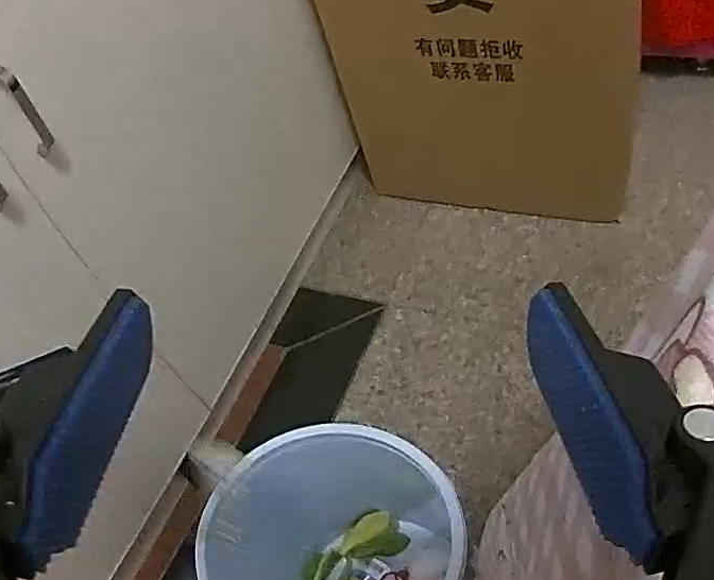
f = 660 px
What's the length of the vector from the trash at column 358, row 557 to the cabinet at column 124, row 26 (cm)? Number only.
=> 65.6
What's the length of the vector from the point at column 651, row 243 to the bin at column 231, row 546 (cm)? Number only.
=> 75.0
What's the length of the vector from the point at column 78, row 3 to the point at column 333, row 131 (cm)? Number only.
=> 55.3
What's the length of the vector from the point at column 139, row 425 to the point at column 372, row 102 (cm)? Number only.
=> 59.1
